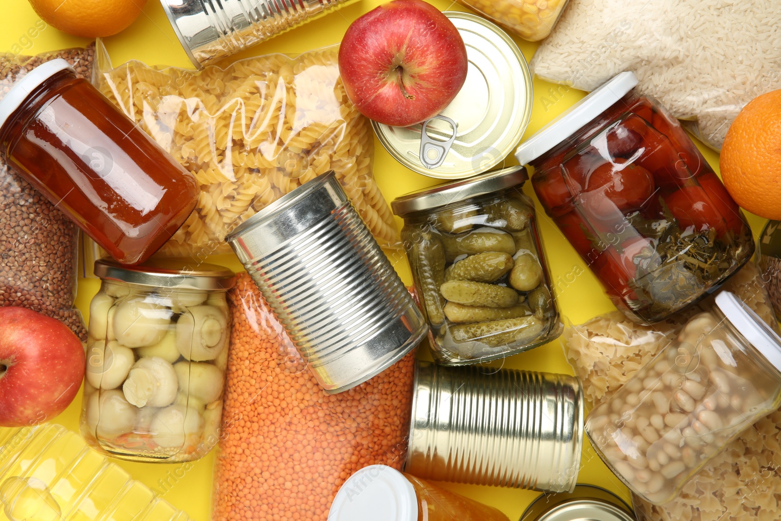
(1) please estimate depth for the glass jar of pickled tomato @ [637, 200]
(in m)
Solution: I'd say 0.394 m.
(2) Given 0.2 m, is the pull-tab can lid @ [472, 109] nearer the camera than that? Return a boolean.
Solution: false
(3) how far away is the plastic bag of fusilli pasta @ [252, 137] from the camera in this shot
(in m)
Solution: Depth: 0.413 m.
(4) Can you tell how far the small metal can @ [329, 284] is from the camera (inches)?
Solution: Close to 15.0 in.
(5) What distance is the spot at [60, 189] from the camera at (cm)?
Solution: 38.9 cm.
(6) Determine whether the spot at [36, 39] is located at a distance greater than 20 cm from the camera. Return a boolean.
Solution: true
